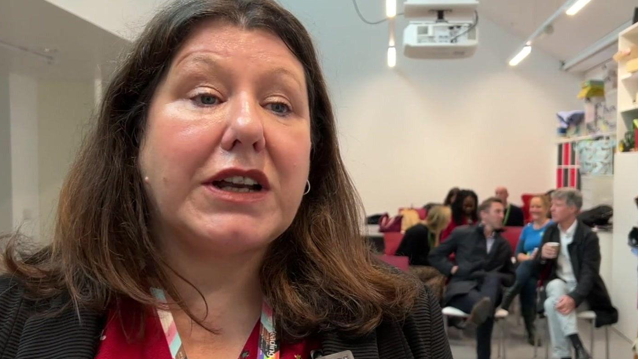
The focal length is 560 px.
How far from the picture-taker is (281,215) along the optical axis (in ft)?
2.87

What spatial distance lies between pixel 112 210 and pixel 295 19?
1.46 feet

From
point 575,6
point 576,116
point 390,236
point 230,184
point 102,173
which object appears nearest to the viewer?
point 230,184

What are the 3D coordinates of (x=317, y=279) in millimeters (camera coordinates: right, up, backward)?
(-1, -180, -1001)

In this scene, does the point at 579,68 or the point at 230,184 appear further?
the point at 579,68

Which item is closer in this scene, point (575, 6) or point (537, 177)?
point (575, 6)

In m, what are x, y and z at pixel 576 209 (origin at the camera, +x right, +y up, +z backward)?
(1.83, -0.21, -3.84)

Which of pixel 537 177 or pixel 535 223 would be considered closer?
pixel 535 223

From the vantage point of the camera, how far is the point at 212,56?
2.81 feet

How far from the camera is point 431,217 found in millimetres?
5055

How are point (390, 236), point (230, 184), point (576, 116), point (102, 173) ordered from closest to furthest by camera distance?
point (230, 184) → point (102, 173) → point (390, 236) → point (576, 116)

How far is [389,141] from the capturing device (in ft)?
29.3

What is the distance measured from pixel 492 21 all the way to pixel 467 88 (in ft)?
3.63

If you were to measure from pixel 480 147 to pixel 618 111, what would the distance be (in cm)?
388

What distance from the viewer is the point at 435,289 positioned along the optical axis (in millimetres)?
4389

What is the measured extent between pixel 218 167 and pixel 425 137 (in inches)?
327

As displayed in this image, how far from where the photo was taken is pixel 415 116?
8.90 m

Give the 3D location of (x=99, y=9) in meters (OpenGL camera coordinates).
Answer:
(-1.07, 0.83, -2.87)

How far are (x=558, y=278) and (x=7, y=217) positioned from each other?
3.83 m

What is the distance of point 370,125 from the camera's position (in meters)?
8.94

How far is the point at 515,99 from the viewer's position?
875 centimetres

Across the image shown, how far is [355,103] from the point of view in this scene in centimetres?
898

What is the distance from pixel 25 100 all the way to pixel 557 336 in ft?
13.3
